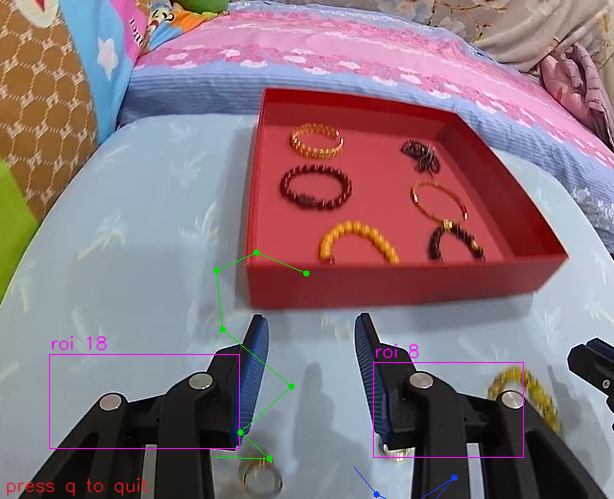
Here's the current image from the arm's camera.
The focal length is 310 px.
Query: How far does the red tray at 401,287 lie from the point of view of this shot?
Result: ~17.8 centimeters.
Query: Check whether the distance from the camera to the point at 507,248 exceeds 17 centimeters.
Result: Yes.
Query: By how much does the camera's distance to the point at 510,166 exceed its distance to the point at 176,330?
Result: ~18.9 centimeters.
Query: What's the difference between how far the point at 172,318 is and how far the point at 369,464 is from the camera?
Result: ~4.3 centimeters.
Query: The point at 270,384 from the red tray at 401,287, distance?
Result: ~9.4 centimeters.
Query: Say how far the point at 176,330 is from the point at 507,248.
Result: ~28.0 centimeters.
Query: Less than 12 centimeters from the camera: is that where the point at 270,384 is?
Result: No.
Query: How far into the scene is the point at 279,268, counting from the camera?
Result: ~15.4 centimeters.
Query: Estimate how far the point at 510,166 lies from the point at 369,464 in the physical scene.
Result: ~41.3 centimeters.
